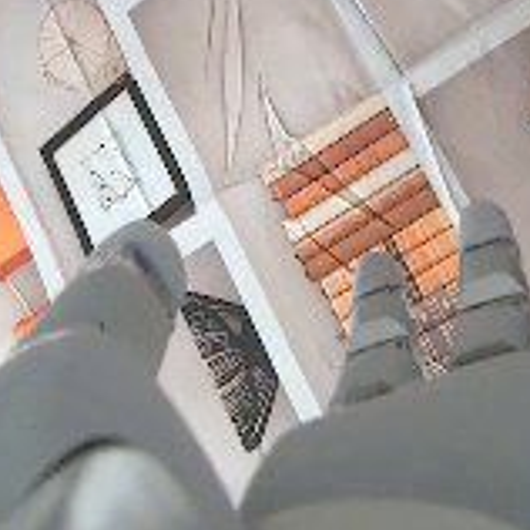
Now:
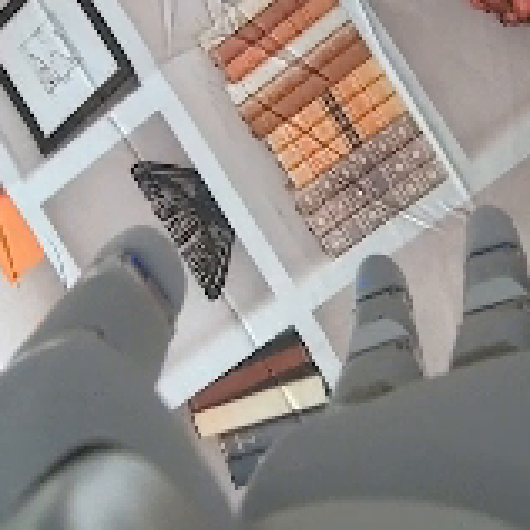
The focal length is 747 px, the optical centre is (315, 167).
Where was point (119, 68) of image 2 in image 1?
[176, 192]
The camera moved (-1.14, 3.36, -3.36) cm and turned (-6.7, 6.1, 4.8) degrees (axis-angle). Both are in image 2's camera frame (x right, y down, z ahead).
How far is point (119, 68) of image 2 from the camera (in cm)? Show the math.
Same point in image 1: (176, 192)
Lens distortion: small, but non-square pixels can throw off triangulation
Depth ≈ 56.8 cm
